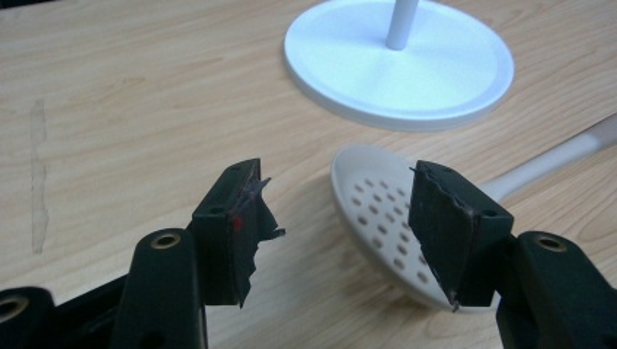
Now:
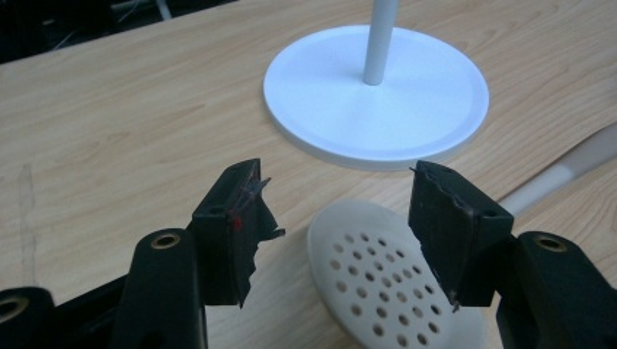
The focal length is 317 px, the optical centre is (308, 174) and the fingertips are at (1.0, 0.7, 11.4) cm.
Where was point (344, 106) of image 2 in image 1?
[365, 68]
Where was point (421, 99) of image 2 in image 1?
[444, 66]
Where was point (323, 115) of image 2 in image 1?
[344, 74]
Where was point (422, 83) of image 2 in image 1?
[446, 52]
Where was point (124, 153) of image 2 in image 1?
[139, 96]
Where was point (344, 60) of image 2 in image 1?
[367, 26]
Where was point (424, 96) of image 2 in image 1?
[447, 64]
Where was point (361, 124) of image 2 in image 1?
[383, 85]
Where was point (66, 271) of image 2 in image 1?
[75, 201]
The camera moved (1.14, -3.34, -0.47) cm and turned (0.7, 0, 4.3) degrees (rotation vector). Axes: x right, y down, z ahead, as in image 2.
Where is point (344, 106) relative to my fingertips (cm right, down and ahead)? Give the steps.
Match in image 1: (365, 68)
Lens distortion: small
Corrected for the turn = (365, 68) rotated by (-0.7, 0, -4.3) degrees = (357, 68)
Shift in y = 68 - 106 = -38 px
Pixels from centre = 68 - 174 = -106 px
Depth = (focal length · move down - pixels from centre · move ahead) / shift = (317 · (-3.34) - (-106) · (-0.47)) / (-38) = (-1058.78 - 49.82) / (-38) = -1108.6 / (-38) = 29.2 cm
Right of the camera = (x - centre x) · depth / focal length = (344 - 308) · 29.2 / 317 = 3.3 cm
Down from the camera = (y - centre y) · depth / focal length = (106 - 174) · 29.2 / 317 = -6.3 cm
Offset = (right, down, depth) - fingertips = (3.3, -6.3, 29.2) - (1.0, 0.7, 11.4) = (2.3, -7.0, 17.8) cm
Is that point where the fingertips would close? no
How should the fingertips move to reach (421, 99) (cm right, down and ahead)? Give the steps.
Match in image 1: (444, 66)
Lens distortion: small
Corrected for the turn = (444, 66) rotated by (-0.7, 0, -4.3) degrees = (435, 60)
Shift in y = 60 - 99 = -39 px
Pixels from centre = 60 - 174 = -114 px
Depth = (focal length · move down - pixels from centre · move ahead) / shift = (317 · (-3.34) - (-114) · (-0.47)) / (-39) = (-1058.78 - 53.58) / (-39) = -1112.36 / (-39) = 28.5 cm
Right of the camera = (x - centre x) · depth / focal length = (421 - 308) · 28.5 / 317 = 10.2 cm
Down from the camera = (y - centre y) · depth / focal length = (99 - 174) · 28.5 / 317 = -6.7 cm
Offset = (right, down, depth) - fingertips = (10.2, -6.7, 28.5) - (1.0, 0.7, 11.4) = (9.2, -7.4, 17.1) cm
Is that point where the fingertips would close? no
